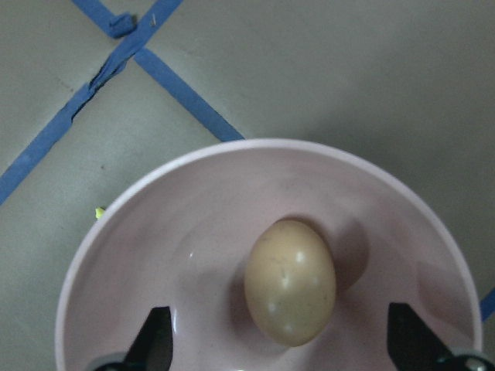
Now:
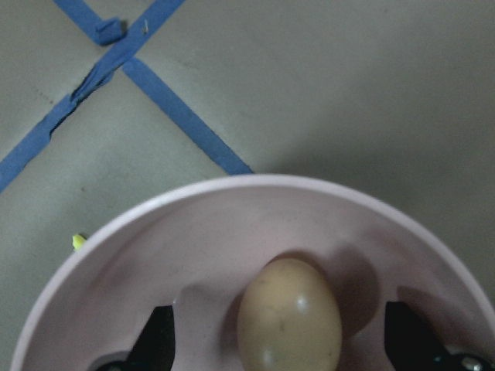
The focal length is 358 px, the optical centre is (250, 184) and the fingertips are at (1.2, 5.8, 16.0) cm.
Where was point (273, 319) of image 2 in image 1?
[275, 268]
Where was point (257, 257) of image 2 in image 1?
[260, 222]
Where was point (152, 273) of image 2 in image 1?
[167, 237]
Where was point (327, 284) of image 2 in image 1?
[324, 242]
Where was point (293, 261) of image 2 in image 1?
[293, 222]
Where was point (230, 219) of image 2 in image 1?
[235, 188]
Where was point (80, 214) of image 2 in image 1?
[101, 189]
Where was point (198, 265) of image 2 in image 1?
[207, 230]
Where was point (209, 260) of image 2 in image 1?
[217, 226]
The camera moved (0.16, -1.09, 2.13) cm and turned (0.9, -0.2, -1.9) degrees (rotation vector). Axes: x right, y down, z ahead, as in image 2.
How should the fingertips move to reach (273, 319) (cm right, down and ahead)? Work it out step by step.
Same point in image 1: (275, 268)
Lens distortion: small
With the camera's turn undone = (275, 268) rotated by (-0.9, 0.2, 1.9) degrees = (273, 275)
Disparity in y = 275 - 319 = -44 px
Pixels from centre = 275 - 184 = 91 px
Depth = (focal length * move down - pixels from centre * move ahead) / disparity = (358 * (-1.09) - 91 * 2.13) / (-44) = (-390.22 - 193.83) / (-44) = -584.05 / (-44) = 13.3 cm
Right of the camera = (x - centre x) * depth / focal length = (273 - 250) * 13.3 / 358 = 0.9 cm
Down from the camera = (y - centre y) * depth / focal length = (319 - 184) * 13.3 / 358 = 5.0 cm
From the fingertips = (right, down, depth) - fingertips = (0.9, 5.0, 13.3) - (1.2, 5.8, 16.0) = (-0.3, -0.8, -2.7) cm
Between the fingers? maybe
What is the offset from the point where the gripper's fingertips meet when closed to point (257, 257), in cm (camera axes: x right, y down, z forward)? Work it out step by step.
Same point in image 1: (260, 222)
Lens distortion: small
With the camera's turn undone = (260, 222) rotated by (-0.9, 0.2, 1.9) degrees = (260, 228)
Disparity in y = 228 - 257 = -29 px
Pixels from centre = 228 - 184 = 44 px
Depth = (focal length * move down - pixels from centre * move ahead) / disparity = (358 * (-1.09) - 44 * 2.13) / (-29) = (-390.22 - 93.72) / (-29) = -483.94 / (-29) = 16.7 cm
Right of the camera = (x - centre x) * depth / focal length = (257 - 250) * 16.7 / 358 = 0.3 cm
Down from the camera = (y - centre y) * depth / focal length = (257 - 184) * 16.7 / 358 = 3.4 cm
From the fingertips = (right, down, depth) - fingertips = (0.3, 3.4, 16.7) - (1.2, 5.8, 16.0) = (-0.9, -2.4, 0.7) cm
Between the fingers? no
